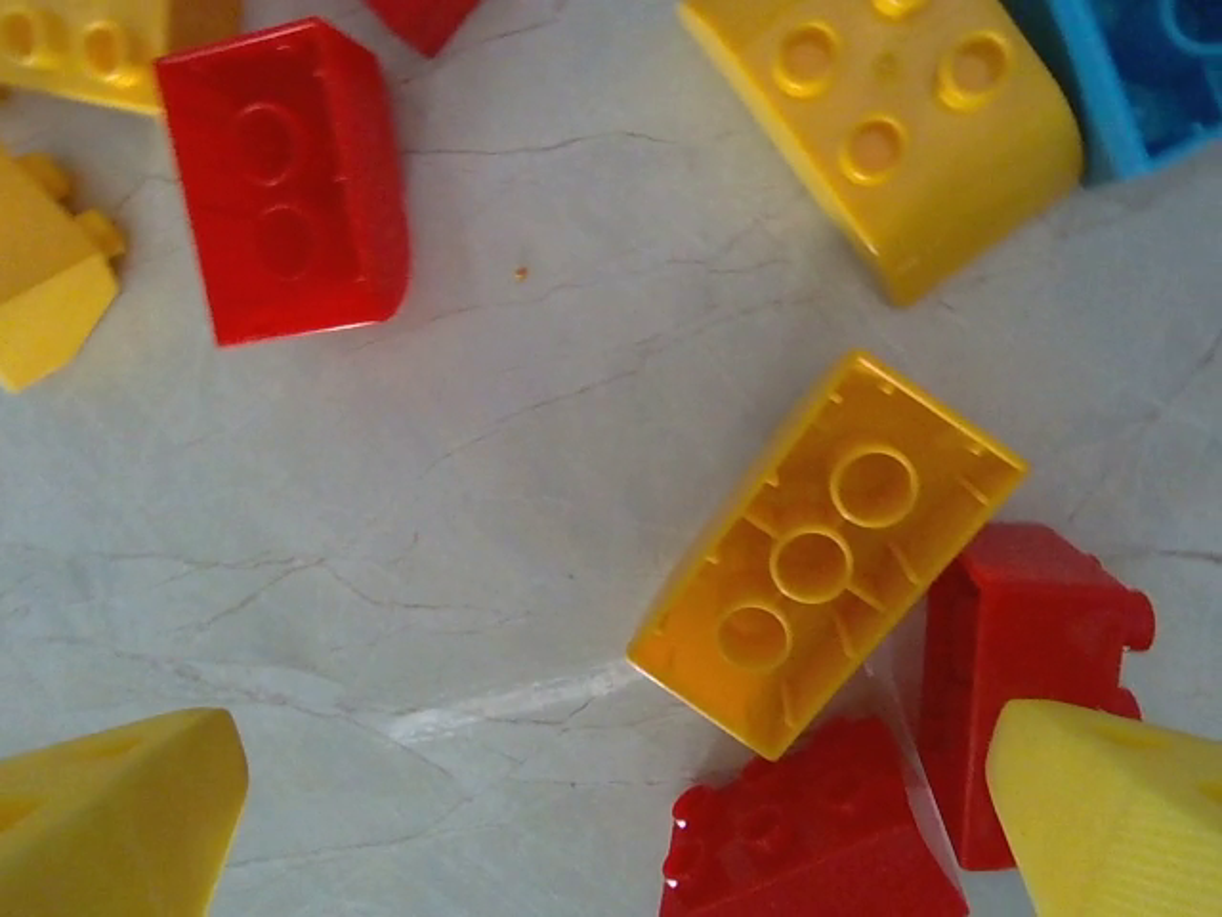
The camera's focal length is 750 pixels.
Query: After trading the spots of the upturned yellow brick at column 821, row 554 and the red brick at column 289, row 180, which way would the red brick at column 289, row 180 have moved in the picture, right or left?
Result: right
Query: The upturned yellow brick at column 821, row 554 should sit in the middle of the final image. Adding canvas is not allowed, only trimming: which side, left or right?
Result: left
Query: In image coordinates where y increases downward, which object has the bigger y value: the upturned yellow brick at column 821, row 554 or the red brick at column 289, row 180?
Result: the upturned yellow brick
